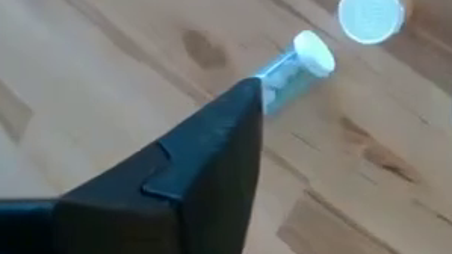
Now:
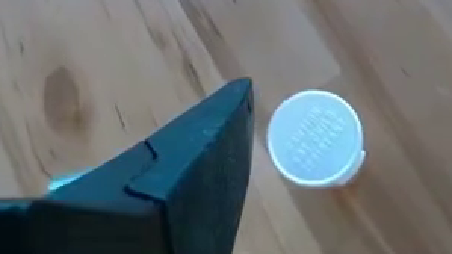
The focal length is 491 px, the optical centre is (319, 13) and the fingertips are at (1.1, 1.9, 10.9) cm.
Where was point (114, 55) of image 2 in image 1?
[215, 6]
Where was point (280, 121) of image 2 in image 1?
[344, 11]
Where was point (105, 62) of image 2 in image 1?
[212, 14]
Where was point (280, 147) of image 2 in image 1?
[353, 29]
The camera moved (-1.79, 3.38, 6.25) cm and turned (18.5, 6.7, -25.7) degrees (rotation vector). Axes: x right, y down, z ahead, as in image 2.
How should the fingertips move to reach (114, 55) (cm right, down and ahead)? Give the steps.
Same point in image 1: (215, 6)
Lens distortion: small
Without the rotation = (215, 6) rotated by (-18.5, -6.7, 25.7) degrees = (128, 104)
Parallax in y = 104 − 55 = 49 px
Pixels from centre = 104 − 13 = 91 px
Depth = (focal length × move down − pixels from centre × move ahead) / parallax = (491 × 3.38 − 91 × 6.25) / 49 = (1659.58 − 568.75) / 49 = 1090.83 / 49 = 22.3 cm
Right of the camera = (x − centre x) × depth / focal length = (114 − 319) × 22.3 / 491 = -9.3 cm
Down from the camera = (y − centre y) × depth / focal length = (55 − 13) × 22.3 / 491 = 1.9 cm
Offset = (right, down, depth) − fingertips = (-9.3, 1.9, 22.3) − (1.1, 1.9, 10.9) = (-10.4, 0.0, 11.4) cm
Between the fingers? no
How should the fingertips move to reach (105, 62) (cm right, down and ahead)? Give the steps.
Same point in image 1: (212, 14)
Lens distortion: small
Without the rotation = (212, 14) rotated by (-18.5, -6.7, 25.7) degrees = (120, 111)
Parallax in y = 111 − 62 = 49 px
Pixels from centre = 111 − 13 = 98 px
Depth = (focal length × move down − pixels from centre × move ahead) / parallax = (491 × 3.38 − 98 × 6.25) / 49 = (1659.58 − 612.5) / 49 = 1047.08 / 49 = 21.4 cm
Right of the camera = (x − centre x) × depth / focal length = (105 − 319) × 21.4 / 491 = -9.3 cm
Down from the camera = (y − centre y) × depth / focal length = (62 − 13) × 21.4 / 491 = 2.1 cm
Offset = (right, down, depth) − fingertips = (-9.3, 2.1, 21.4) − (1.1, 1.9, 10.9) = (-10.4, 0.2, 10.5) cm
Between the fingers? no
